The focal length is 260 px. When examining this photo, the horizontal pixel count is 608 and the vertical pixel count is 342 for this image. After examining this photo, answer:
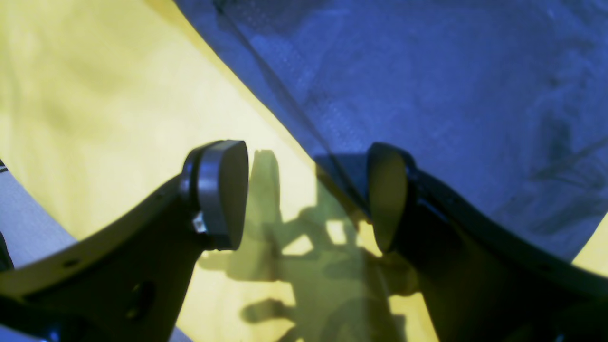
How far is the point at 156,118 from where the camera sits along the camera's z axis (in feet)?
0.531

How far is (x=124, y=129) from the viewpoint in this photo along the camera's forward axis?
165 mm

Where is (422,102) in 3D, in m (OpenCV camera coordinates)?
(0.067, -0.039, 0.148)

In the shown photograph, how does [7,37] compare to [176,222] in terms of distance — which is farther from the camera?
[7,37]

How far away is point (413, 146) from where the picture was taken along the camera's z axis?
153 millimetres

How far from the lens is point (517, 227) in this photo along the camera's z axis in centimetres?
15.9

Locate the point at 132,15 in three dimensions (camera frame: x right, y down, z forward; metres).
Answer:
(-0.100, -0.091, 0.150)

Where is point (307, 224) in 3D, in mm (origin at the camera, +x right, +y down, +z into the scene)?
(2, 35, 170)

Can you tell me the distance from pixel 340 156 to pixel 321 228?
0.163 feet

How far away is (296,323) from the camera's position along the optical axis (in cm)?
18.6

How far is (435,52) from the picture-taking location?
143 millimetres

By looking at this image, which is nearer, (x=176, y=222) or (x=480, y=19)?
(x=176, y=222)

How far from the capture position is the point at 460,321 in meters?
0.066

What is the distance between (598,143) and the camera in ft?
0.479

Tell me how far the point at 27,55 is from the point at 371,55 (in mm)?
210

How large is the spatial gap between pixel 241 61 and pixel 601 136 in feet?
0.689

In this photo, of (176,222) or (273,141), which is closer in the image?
(176,222)

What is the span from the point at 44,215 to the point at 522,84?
317 millimetres

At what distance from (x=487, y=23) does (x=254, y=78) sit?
0.130 m

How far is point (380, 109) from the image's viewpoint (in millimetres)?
150

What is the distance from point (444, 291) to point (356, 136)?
0.099 m
